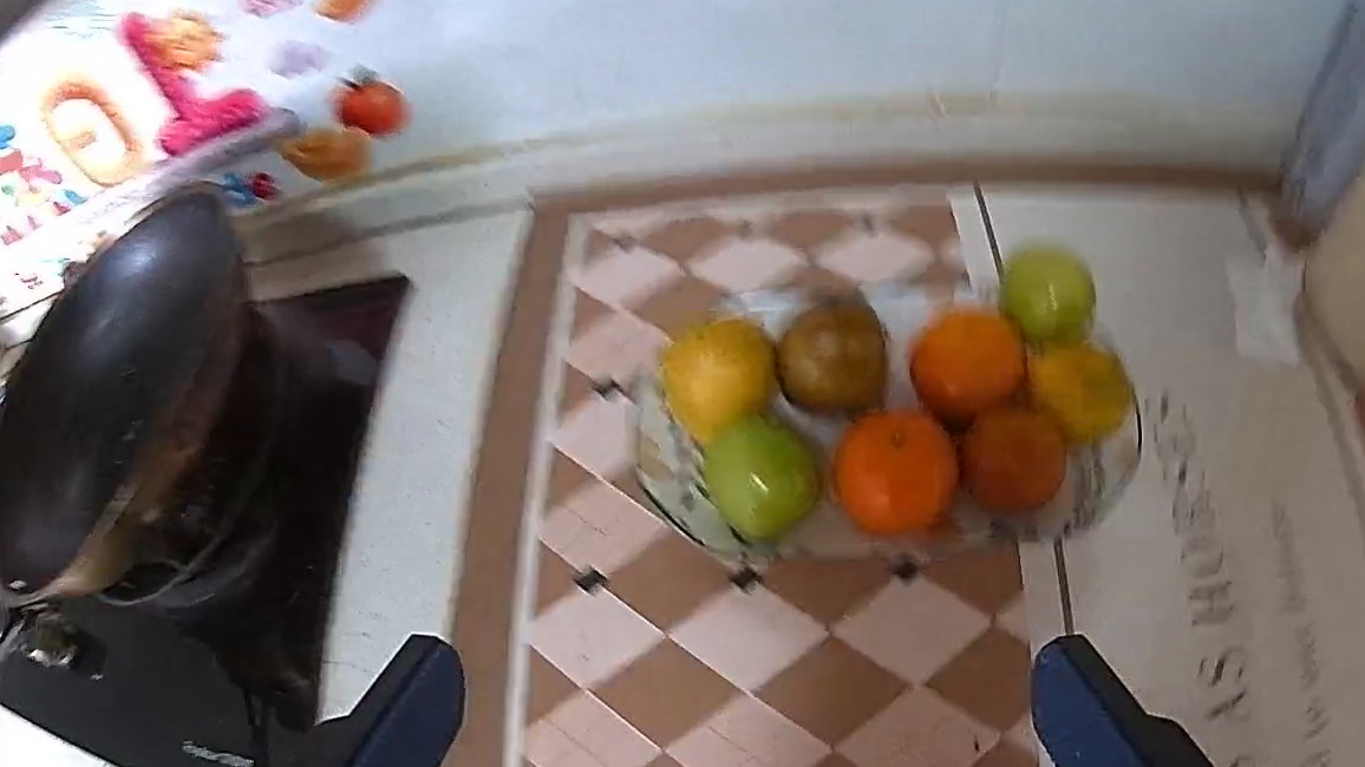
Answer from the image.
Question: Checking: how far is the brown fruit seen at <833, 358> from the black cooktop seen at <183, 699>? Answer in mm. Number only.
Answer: 476

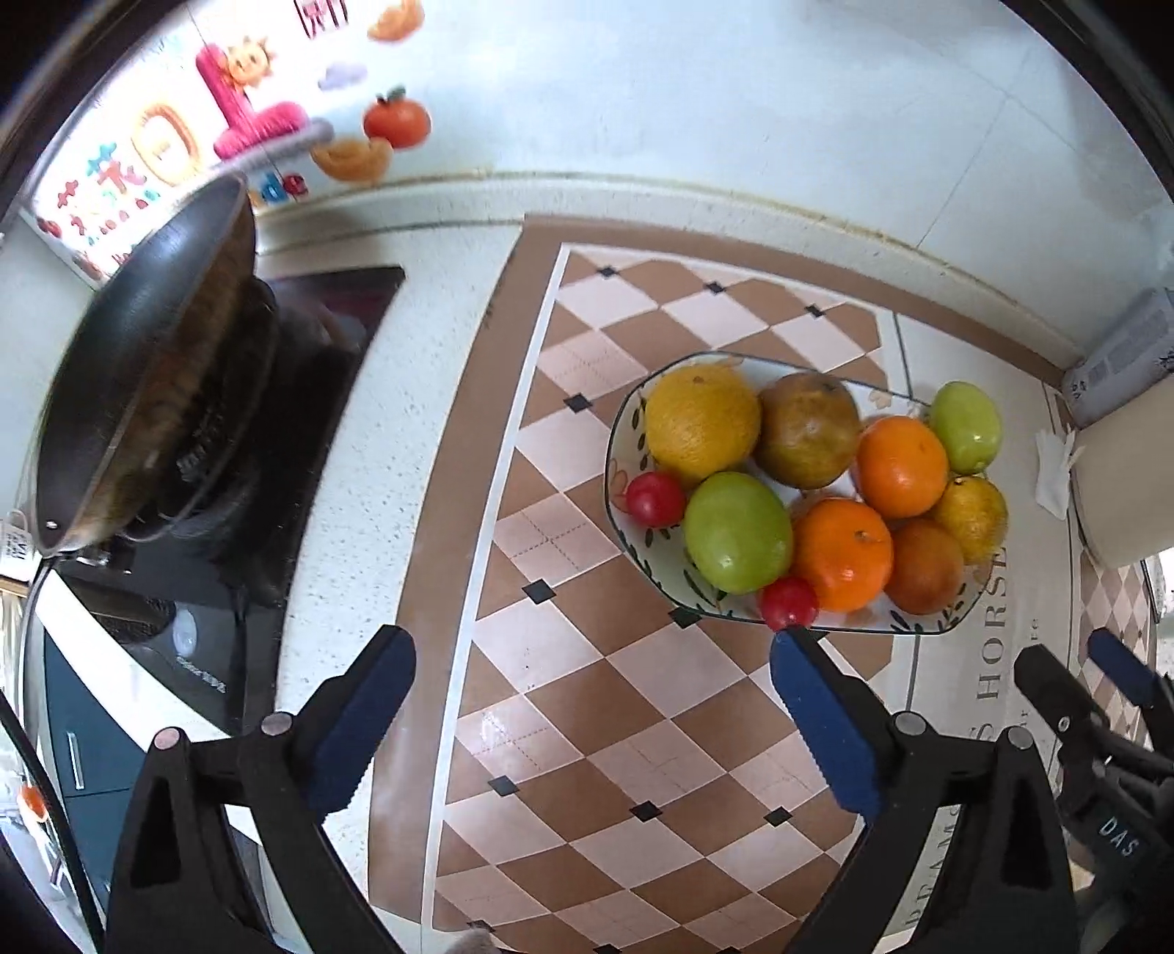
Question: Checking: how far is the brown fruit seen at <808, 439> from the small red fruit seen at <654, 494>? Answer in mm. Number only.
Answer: 83

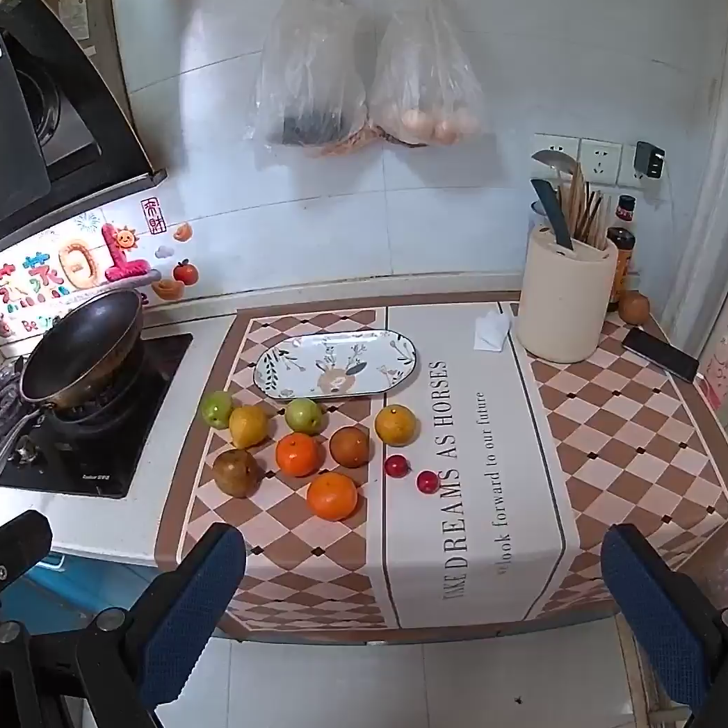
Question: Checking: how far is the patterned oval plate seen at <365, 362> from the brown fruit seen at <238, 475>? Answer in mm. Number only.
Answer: 294

